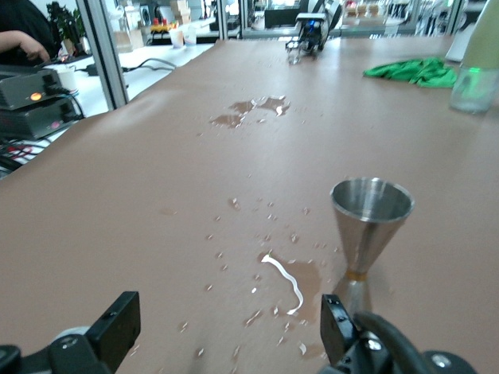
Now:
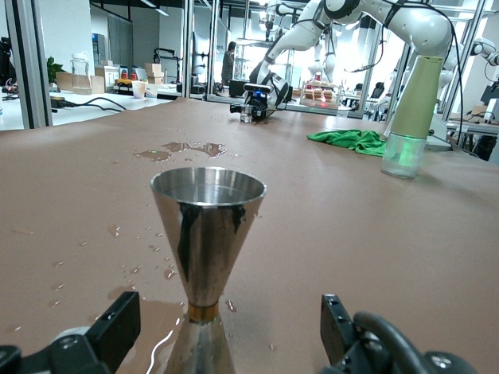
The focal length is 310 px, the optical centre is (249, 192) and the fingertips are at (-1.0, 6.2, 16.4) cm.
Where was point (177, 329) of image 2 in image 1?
[330, 282]
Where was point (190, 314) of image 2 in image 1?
[348, 277]
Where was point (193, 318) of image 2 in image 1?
[351, 279]
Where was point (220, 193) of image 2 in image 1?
[373, 199]
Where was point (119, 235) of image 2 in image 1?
[240, 208]
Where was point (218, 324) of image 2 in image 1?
[368, 282]
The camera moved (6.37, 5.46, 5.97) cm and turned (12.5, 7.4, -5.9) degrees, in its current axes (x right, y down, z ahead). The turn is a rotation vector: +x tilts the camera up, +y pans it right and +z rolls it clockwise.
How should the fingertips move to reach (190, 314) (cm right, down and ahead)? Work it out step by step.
Same point in image 1: (348, 277)
Lens distortion: small
Corrected for the turn = (348, 277) rotated by (-12.5, -7.4, 5.9) degrees = (299, 360)
Disparity in x = 299 - 190 = 109 px
Pixels from centre = 299 - 249 = 50 px
Depth = (focal length * move right - pixels from centre * move ahead) / disparity = (310 * 6.37 - 50 * 5.97) / 109 = (1974.7 - 298.5) / 109 = 1676.2 / 109 = 15.4 cm
Right of the camera = (x - centre x) * depth / focal length = (190 - 249) * 15.4 / 310 = -2.9 cm
Down from the camera = (y - centre y) * depth / focal length = (314 - 192) * 15.4 / 310 = 6.1 cm
From the fingertips = (right, down, depth) - fingertips = (-2.9, 6.1, 15.4) - (-1.0, 6.2, 16.4) = (-1.9, -0.1, -1.0) cm
Between the fingers? yes
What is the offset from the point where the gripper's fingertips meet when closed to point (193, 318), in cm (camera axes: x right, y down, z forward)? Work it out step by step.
Same point in image 1: (351, 279)
Lens distortion: small
Corrected for the turn = (351, 279) rotated by (-12.5, -7.4, 5.9) degrees = (302, 363)
Disparity in x = 302 - 193 = 109 px
Pixels from centre = 302 - 249 = 53 px
Depth = (focal length * move right - pixels from centre * move ahead) / disparity = (310 * 6.37 - 53 * 5.97) / 109 = (1974.7 - 316.41) / 109 = 1658.29 / 109 = 15.2 cm
Right of the camera = (x - centre x) * depth / focal length = (193 - 249) * 15.2 / 310 = -2.7 cm
Down from the camera = (y - centre y) * depth / focal length = (318 - 192) * 15.2 / 310 = 6.2 cm
From the fingertips = (right, down, depth) - fingertips = (-2.7, 6.2, 15.2) - (-1.0, 6.2, 16.4) = (-1.7, 0.0, -1.2) cm
Between the fingers? yes
